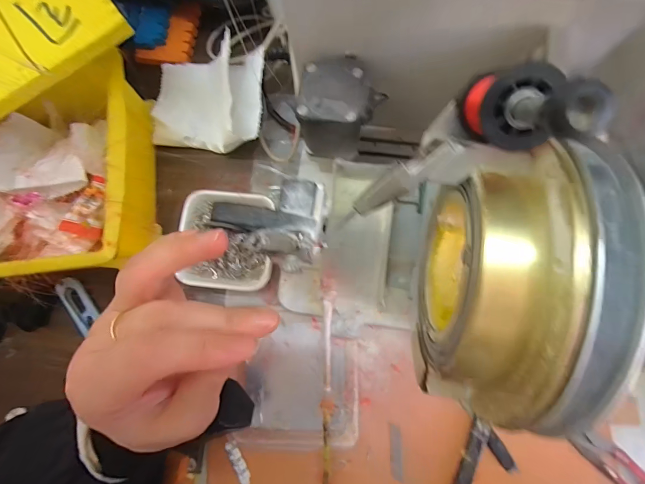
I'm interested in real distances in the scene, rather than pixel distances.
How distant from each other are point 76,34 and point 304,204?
218mm

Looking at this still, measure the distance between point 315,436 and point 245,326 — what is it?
174mm

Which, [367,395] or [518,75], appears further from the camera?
[367,395]

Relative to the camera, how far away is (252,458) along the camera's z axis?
276 millimetres

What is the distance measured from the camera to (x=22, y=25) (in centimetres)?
24.0

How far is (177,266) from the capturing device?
151 millimetres

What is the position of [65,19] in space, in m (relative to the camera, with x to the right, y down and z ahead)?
(-0.187, -0.162, 0.238)

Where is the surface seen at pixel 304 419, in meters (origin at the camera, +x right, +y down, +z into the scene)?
(-0.014, 0.145, 0.277)

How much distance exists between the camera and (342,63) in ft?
0.703

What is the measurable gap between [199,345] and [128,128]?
8.35 inches

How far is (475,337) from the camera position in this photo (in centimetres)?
11.7

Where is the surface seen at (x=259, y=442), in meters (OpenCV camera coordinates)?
(-0.051, 0.163, 0.276)

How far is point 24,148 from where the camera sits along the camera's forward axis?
0.981 feet

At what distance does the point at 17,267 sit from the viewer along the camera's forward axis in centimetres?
24.3

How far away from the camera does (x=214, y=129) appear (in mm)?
324

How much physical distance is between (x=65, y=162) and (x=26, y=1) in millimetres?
117

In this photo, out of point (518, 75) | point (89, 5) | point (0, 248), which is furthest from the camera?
point (0, 248)

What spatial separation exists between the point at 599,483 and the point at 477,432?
95 millimetres

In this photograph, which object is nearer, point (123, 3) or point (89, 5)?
point (89, 5)

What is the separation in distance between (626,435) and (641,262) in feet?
0.870

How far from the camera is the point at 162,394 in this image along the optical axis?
168 mm

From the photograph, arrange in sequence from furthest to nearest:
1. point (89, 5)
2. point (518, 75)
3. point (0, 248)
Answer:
point (0, 248)
point (89, 5)
point (518, 75)

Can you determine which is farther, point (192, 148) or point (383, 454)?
point (192, 148)
